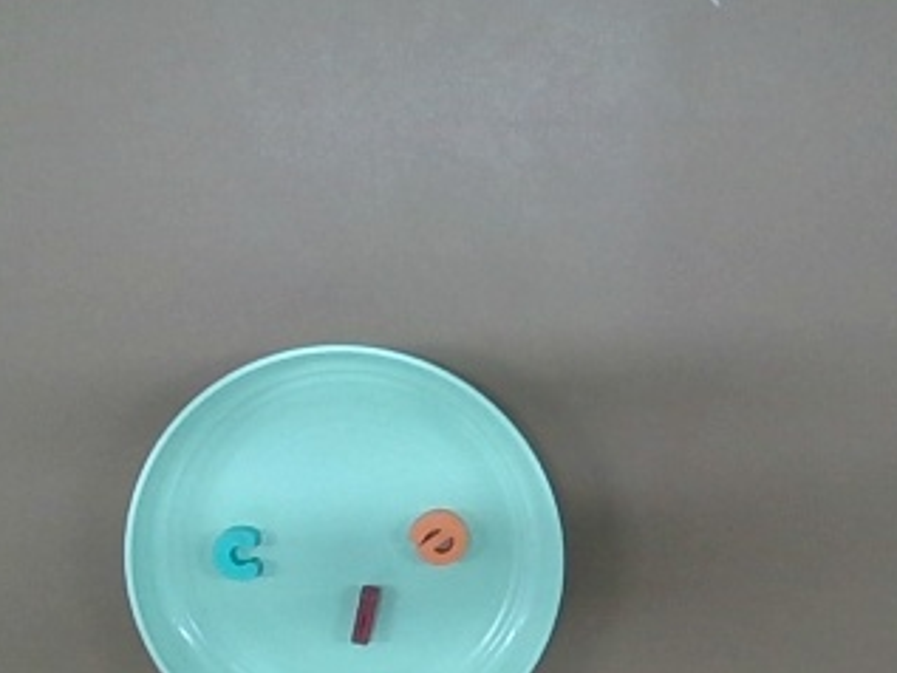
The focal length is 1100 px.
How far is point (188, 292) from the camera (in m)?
0.51
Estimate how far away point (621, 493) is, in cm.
51.4
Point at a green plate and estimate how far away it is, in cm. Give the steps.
Position in the image: (321, 448)
Endpoints: (125, 557), (561, 557)
Span in the image = 561 - 125 = 436 px
True span ≈ 19.7 cm
Distance from the camera = focal length × true span / span in the image = 1100 × 19.7 / 436 = 49.7 cm
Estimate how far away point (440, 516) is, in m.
0.51
